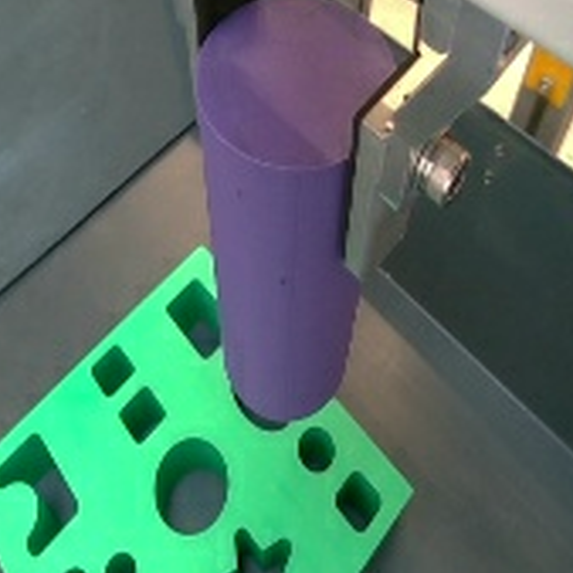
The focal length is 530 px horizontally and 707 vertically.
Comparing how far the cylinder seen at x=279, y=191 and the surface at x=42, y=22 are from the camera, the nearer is the cylinder seen at x=279, y=191.
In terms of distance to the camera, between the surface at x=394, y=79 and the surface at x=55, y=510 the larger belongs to the surface at x=55, y=510.
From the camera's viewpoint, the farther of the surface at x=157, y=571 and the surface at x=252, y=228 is the surface at x=157, y=571.
